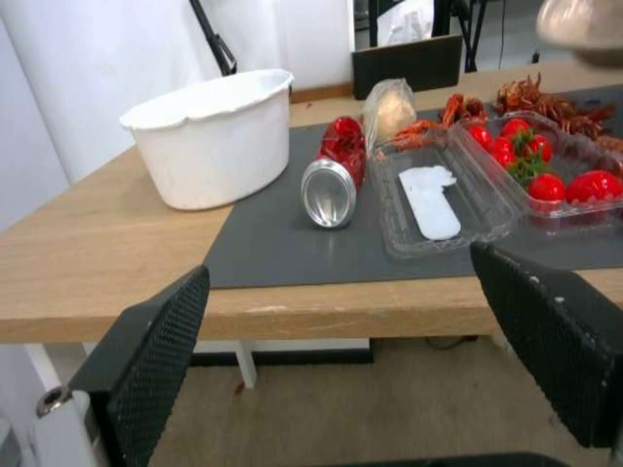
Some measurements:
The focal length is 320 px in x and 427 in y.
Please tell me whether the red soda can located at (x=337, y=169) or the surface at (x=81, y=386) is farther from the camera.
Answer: the red soda can located at (x=337, y=169)
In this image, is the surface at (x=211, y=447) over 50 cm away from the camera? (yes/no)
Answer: yes
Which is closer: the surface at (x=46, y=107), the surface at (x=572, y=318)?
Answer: the surface at (x=572, y=318)
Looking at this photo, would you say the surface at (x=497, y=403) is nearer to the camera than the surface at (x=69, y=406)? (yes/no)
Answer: no
